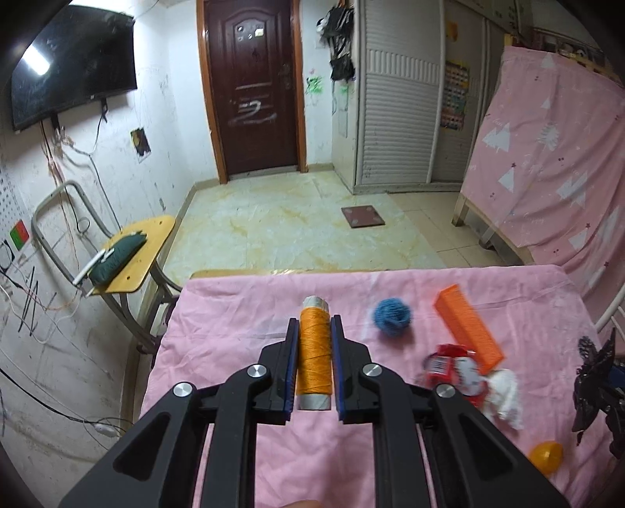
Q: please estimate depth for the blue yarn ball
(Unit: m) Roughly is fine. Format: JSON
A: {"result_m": 0.19}
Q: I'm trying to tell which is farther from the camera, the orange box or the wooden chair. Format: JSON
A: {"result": "wooden chair"}
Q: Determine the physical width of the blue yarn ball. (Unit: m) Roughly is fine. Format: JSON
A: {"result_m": 0.03}
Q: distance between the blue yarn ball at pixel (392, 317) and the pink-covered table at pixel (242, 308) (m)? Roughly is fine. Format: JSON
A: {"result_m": 0.14}
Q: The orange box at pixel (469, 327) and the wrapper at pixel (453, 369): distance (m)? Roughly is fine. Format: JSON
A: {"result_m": 0.07}
